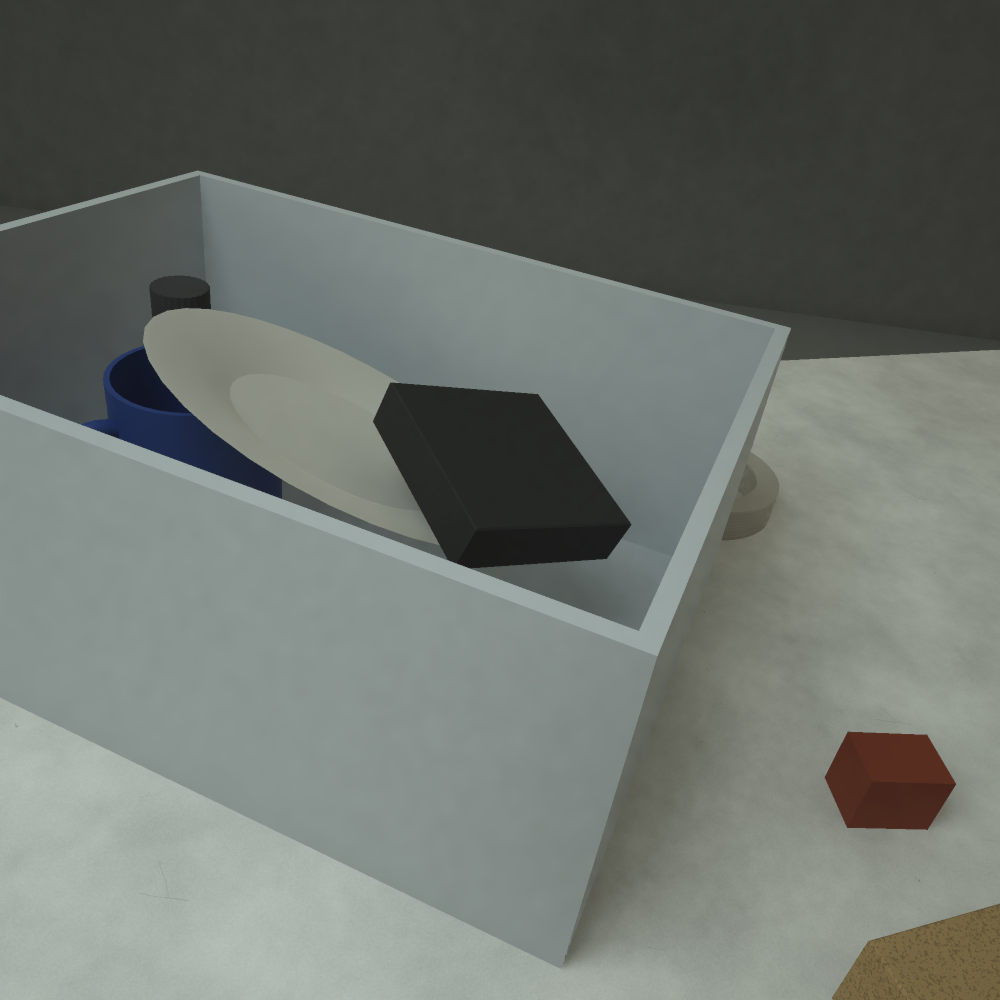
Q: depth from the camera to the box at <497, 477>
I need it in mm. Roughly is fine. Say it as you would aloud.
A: Three hundred ninety-two millimetres.
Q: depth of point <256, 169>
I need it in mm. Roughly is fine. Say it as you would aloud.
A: Two thousand six hundred sixty-eight millimetres.
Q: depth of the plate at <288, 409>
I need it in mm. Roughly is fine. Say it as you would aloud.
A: Four hundred fifty-one millimetres.
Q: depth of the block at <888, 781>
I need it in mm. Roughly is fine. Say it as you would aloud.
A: Four hundred twelve millimetres.
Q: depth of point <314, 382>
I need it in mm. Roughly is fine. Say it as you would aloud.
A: Five hundred three millimetres.
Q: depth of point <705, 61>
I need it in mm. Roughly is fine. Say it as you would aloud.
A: Two thousand four hundred sixty-nine millimetres.
